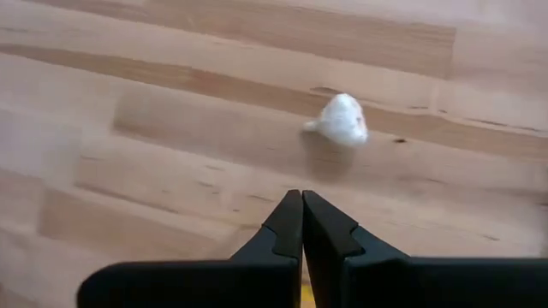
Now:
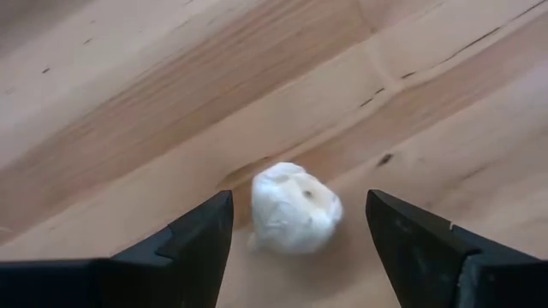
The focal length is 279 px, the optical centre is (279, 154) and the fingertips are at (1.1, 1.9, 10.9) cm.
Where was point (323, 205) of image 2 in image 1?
[361, 129]
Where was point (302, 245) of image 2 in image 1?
[341, 134]
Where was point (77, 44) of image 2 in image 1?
out of view
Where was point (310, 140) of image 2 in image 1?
[370, 102]
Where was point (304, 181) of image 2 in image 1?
[357, 113]
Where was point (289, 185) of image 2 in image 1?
[353, 108]
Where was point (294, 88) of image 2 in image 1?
[384, 72]
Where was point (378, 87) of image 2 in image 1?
[424, 105]
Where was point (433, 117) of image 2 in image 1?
[439, 140]
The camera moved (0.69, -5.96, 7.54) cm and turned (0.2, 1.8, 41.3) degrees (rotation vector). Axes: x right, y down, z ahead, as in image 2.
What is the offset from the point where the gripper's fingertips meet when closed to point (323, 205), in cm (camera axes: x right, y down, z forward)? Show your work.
Same point in image 1: (361, 129)
Lens distortion: small
Without the rotation = (361, 129) rotated by (-0.2, -1.8, -41.3) degrees = (316, 86)
Shift in y = 86 − 205 = -119 px
Pixels from centre = 86 − 154 = -68 px
Depth = (focal length × move down − pixels from centre × move ahead) ÷ shift = (279 × (-5.96) − (-68) × 7.54) ÷ (-119) = (-1662.84 − (-512.72)) ÷ (-119) = -1150.12 ÷ (-119) = 9.7 cm
Right of the camera = (x − centre x) × depth ÷ focal length = (323 − 279) × 9.7 ÷ 279 = 1.5 cm
Down from the camera = (y − centre y) × depth ÷ focal length = (205 − 154) × 9.7 ÷ 279 = 1.8 cm
Offset = (right, down, depth) − fingertips = (1.5, 1.8, 9.7) − (1.1, 1.9, 10.9) = (0.4, -0.1, -1.2) cm
Would closing now pinch that exact spot? yes
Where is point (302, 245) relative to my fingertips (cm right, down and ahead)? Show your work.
Same point in image 1: (341, 134)
Lens distortion: small
Without the rotation = (341, 134) rotated by (-0.2, -1.8, -41.3) degrees = (305, 102)
Shift in y = 102 − 245 = -143 px
Pixels from centre = 102 − 154 = -52 px
Depth = (focal length × move down − pixels from centre × move ahead) ÷ shift = (279 × (-5.96) − (-52) × 7.54) ÷ (-143) = (-1662.84 − (-392.08)) ÷ (-143) = -1270.76 ÷ (-143) = 8.9 cm
Right of the camera = (x − centre x) × depth ÷ focal length = (302 − 279) × 8.9 ÷ 279 = 0.7 cm
Down from the camera = (y − centre y) × depth ÷ focal length = (245 − 154) × 8.9 ÷ 279 = 2.9 cm
Offset = (right, down, depth) − fingertips = (0.7, 2.9, 8.9) − (1.1, 1.9, 10.9) = (-0.4, 1.0, -2.0) cm
Would closing now pinch that exact spot? yes
